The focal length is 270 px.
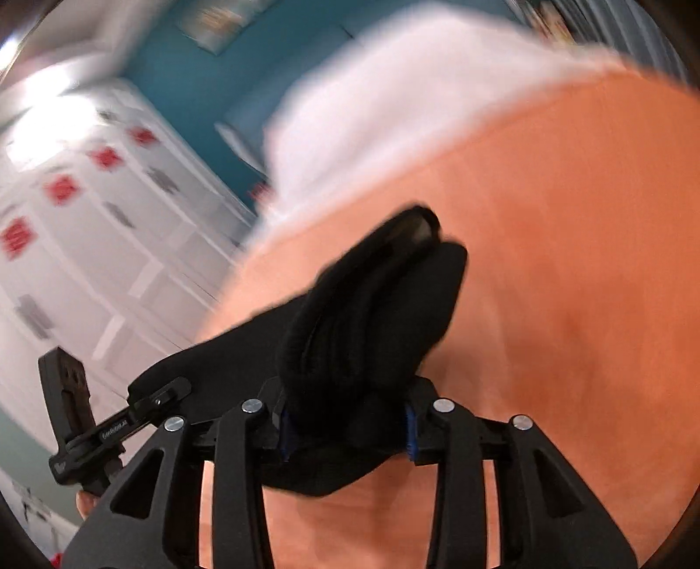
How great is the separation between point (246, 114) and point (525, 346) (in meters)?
1.715

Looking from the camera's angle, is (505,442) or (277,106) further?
(277,106)

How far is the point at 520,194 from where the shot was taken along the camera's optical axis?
294 millimetres

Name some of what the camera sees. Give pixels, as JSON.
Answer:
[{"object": "teal wall", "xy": [183, 70]}]

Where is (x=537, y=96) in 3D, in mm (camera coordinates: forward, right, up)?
(425, 478, 476)

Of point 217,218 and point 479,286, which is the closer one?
point 479,286

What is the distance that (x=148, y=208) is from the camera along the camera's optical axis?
1.246 meters

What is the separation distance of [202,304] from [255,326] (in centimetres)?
145.1

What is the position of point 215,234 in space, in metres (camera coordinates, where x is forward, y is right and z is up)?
(1.663, -0.908, 0.343)

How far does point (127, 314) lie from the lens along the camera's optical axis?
0.987 metres

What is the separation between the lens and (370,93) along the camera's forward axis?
2.012 feet

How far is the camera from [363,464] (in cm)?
11.8

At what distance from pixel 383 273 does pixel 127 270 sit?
1.488 metres

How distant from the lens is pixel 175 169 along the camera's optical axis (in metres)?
1.494

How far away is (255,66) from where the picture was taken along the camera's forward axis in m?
1.130

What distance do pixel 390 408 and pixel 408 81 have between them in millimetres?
764

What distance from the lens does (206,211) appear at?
1653 millimetres

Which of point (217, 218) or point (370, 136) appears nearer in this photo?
point (370, 136)
